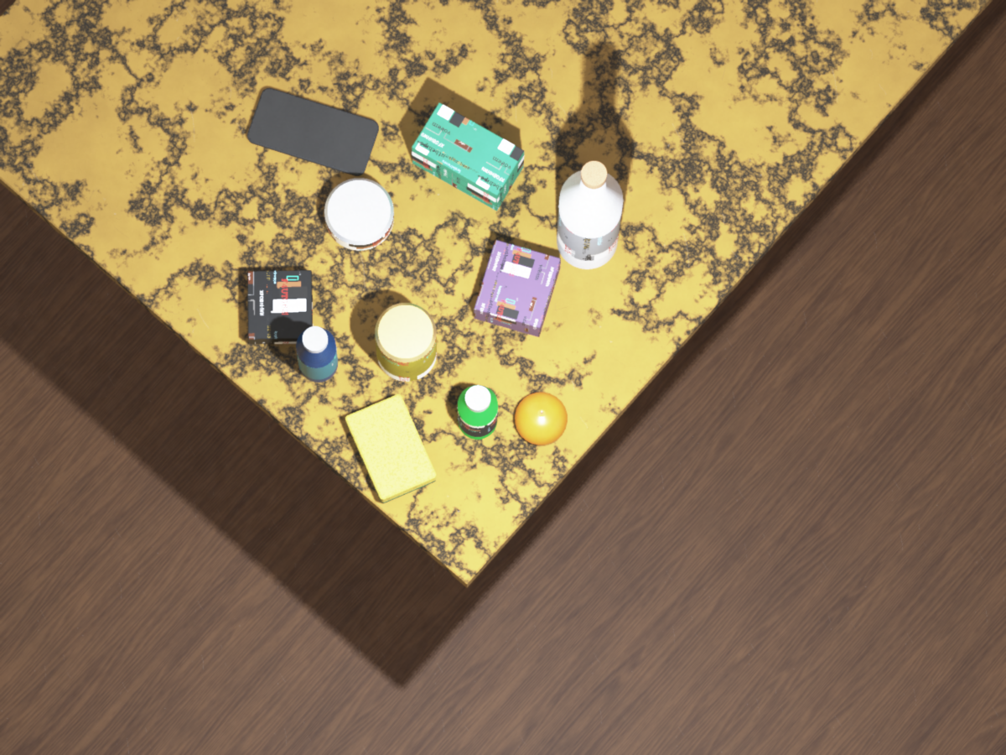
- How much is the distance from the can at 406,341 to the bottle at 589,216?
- approx. 0.27m
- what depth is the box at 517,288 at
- approx. 5.44m
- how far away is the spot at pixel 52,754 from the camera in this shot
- approx. 6.00m
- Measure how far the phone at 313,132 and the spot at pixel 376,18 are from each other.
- approx. 0.17m
